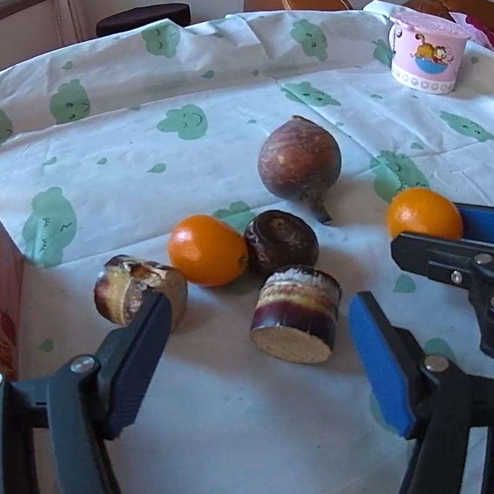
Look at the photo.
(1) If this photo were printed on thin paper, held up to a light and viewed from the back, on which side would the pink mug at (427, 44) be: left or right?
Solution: left
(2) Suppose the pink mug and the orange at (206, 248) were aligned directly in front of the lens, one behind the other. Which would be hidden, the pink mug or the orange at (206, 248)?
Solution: the pink mug
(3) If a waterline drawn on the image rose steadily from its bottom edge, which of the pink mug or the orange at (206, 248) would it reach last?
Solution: the pink mug
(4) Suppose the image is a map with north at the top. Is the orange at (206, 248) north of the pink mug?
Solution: no
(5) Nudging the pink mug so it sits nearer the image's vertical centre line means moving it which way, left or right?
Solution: left
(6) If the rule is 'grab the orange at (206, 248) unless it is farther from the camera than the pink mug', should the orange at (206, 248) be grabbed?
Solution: yes
